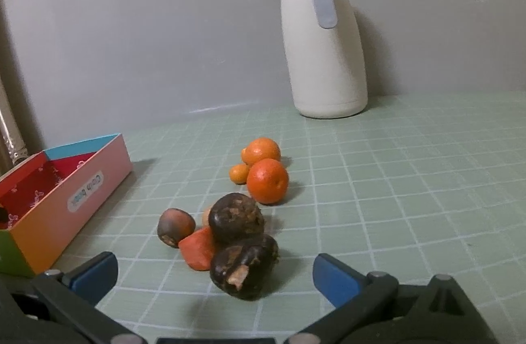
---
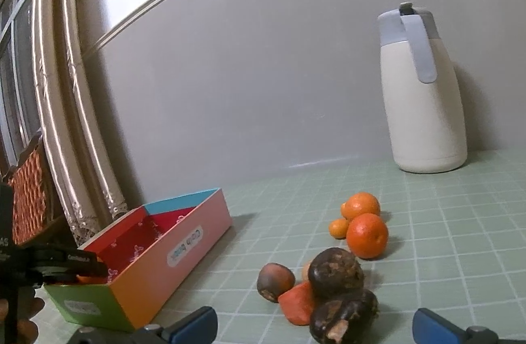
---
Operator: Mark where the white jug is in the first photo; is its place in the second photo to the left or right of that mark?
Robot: Right
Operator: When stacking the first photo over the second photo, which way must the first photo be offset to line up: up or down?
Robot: Down
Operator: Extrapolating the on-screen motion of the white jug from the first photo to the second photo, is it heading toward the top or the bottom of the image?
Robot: The bottom
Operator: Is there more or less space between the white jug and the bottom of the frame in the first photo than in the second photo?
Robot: More
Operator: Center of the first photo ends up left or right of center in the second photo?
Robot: Right
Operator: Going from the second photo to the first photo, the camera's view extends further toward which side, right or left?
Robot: Right
